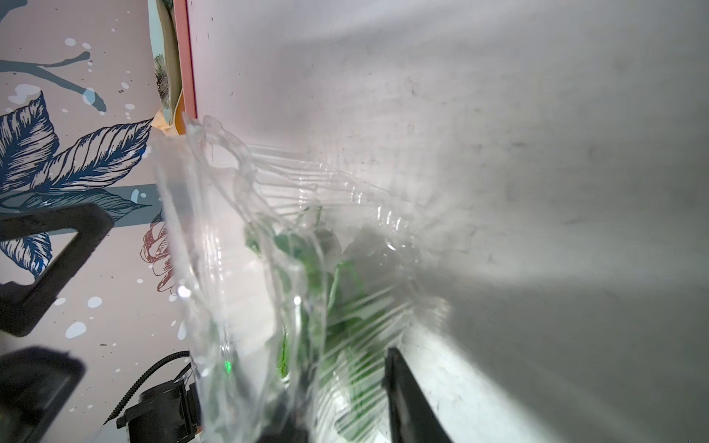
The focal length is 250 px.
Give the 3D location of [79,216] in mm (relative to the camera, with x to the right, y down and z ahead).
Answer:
(-137, -1, 124)

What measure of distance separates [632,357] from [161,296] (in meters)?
0.76

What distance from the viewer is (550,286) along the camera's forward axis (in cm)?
7.1

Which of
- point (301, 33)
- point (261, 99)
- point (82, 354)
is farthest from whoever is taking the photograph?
point (82, 354)

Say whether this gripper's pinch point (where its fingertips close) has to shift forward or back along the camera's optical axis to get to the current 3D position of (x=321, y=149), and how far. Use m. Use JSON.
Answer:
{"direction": "forward", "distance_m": 0.048}

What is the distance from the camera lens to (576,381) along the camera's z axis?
7.0 centimetres

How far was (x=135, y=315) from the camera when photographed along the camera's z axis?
0.57 m

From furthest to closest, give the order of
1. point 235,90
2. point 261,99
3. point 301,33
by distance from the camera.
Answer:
point 235,90, point 261,99, point 301,33

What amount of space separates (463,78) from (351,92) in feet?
0.18

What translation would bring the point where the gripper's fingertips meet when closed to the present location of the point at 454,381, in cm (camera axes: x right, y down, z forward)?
(4.1, 1.1, 0.6)

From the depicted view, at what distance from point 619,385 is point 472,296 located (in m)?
0.04

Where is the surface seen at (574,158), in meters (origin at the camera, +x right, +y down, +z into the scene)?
(0.056, -0.014, 0.062)

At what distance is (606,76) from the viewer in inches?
2.21

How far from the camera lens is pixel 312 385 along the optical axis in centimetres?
8.2

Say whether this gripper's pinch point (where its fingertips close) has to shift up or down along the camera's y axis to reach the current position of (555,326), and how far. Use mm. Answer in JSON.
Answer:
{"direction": "up", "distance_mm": 22}

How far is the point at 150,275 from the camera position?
573mm

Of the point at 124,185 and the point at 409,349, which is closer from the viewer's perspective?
the point at 409,349

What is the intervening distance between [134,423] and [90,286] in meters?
0.34

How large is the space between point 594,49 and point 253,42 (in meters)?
0.22

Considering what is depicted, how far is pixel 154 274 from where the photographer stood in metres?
0.58

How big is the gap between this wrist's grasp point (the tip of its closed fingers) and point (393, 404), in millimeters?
19

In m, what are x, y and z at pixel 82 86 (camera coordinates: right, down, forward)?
(-0.509, -0.235, 0.467)

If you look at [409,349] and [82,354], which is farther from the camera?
[82,354]

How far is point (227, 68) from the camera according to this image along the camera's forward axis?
257 millimetres

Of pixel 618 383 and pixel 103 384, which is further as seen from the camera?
pixel 103 384

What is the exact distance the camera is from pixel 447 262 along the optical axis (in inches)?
3.72

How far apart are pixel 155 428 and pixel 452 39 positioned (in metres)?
0.51
